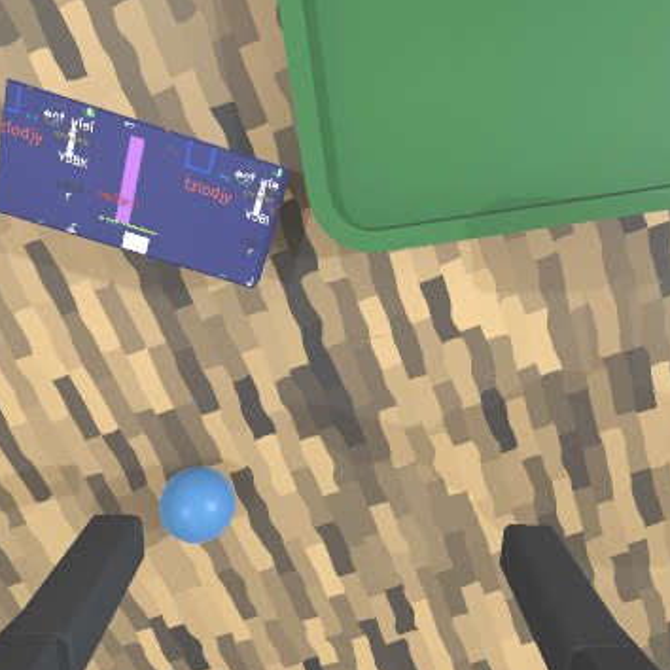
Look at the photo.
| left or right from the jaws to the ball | Left |
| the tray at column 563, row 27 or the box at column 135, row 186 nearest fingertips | The box |
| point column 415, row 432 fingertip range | 4 inches |
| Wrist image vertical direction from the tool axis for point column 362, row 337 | Up |
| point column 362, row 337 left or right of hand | Right |
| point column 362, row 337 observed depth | 8 inches |
